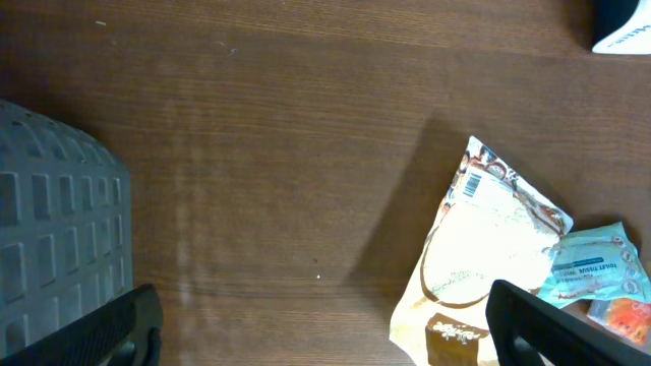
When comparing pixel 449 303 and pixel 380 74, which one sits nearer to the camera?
pixel 449 303

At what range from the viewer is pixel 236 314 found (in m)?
0.331

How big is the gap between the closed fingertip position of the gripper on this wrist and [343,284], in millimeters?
254

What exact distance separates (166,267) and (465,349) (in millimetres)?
310

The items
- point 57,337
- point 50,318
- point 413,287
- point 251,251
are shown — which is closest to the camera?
point 57,337

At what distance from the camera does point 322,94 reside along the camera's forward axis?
33.5 cm

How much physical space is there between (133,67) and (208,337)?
0.276 metres

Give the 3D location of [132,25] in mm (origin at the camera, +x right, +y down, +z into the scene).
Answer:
(-190, -154, 319)

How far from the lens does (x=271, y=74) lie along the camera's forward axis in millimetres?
330

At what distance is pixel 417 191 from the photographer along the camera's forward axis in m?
0.344

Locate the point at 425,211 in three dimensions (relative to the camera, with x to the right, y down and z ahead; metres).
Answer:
(0.103, 0.029, 0.345)

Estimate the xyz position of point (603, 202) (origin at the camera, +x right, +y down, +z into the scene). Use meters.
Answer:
(0.305, 0.021, 0.360)

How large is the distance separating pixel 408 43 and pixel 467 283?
24.9cm

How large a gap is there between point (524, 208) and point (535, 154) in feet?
0.250

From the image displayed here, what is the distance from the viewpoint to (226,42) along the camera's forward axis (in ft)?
1.071

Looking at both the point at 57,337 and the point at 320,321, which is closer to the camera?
the point at 57,337

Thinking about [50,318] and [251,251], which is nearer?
[50,318]

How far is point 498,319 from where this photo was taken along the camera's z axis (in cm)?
8.9

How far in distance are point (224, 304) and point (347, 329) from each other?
12.8 cm

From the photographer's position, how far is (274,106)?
33.1cm

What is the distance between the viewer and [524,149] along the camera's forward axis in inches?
13.86

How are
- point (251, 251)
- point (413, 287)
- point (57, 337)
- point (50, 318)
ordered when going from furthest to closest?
point (251, 251) → point (413, 287) → point (50, 318) → point (57, 337)

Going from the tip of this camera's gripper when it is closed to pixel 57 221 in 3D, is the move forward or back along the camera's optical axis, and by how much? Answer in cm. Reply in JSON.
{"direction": "forward", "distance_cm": 10.8}

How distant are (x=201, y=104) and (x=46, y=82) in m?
0.147

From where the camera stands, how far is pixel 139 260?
1.058ft

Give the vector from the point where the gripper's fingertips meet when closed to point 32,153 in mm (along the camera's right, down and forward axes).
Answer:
(-167, -51, 91)

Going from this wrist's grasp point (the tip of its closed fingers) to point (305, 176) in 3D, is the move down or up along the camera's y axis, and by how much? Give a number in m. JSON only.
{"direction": "up", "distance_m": 0.041}
